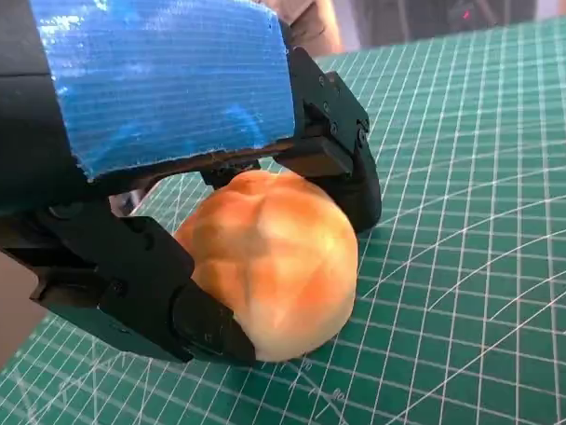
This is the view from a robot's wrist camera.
How far away from the viewer does the surface at 431,119 sit? -> The camera is 20.7 centimetres from the surface at 431,119.
how far the surface at 317,301 from the green worktop at 472,264 -> 6.6 centimetres or so.
Which of the two, the green worktop at 472,264 or the surface at 466,158, is further from the camera? -> The surface at 466,158 is more distant.
What's the camera depth reading for the round bread roll at 267,261? -> It's 11.3 centimetres away.
which is deeper the surface at 317,301 or the surface at 146,402 -> Farther: the surface at 146,402
